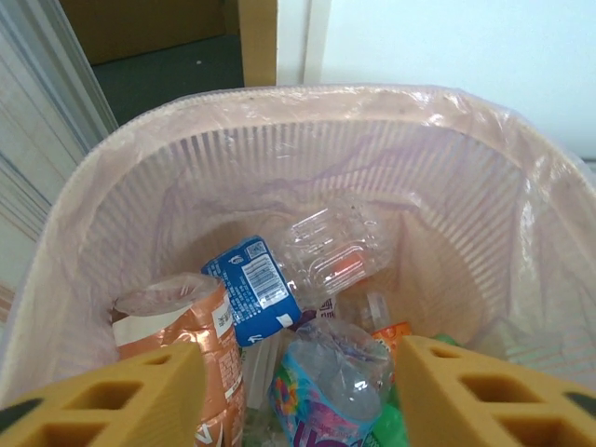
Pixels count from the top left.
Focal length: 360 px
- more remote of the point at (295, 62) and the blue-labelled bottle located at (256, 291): point at (295, 62)
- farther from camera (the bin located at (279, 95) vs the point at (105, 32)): point at (105, 32)
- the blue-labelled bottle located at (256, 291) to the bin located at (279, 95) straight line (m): 0.116
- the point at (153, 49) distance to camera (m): 1.808
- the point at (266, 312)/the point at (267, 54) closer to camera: point at (266, 312)
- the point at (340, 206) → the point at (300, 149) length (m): 0.054
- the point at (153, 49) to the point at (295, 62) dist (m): 1.618
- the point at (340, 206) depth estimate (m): 0.259
